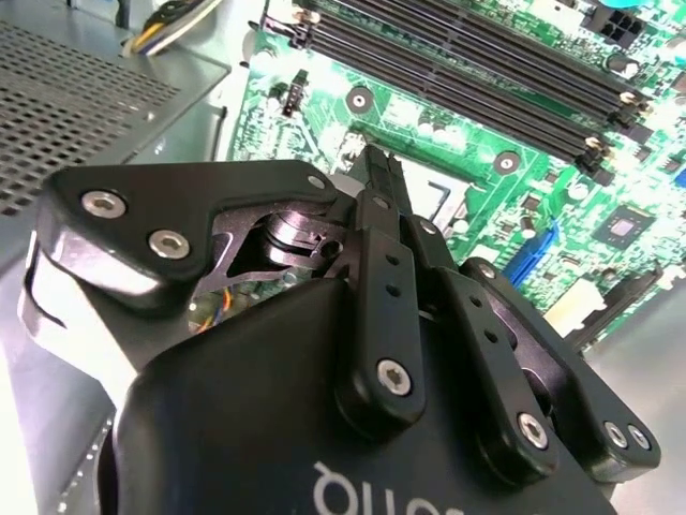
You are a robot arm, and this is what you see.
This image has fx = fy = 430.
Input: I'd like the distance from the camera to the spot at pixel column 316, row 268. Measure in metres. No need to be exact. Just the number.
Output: 0.13
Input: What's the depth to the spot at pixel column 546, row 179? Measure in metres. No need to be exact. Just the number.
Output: 0.20
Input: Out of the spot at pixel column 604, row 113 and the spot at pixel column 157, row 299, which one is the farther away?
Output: spot at pixel column 604, row 113
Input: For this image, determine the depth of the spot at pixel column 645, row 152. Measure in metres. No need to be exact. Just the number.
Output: 0.19
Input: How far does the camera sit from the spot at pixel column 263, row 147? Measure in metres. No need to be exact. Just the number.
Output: 0.21
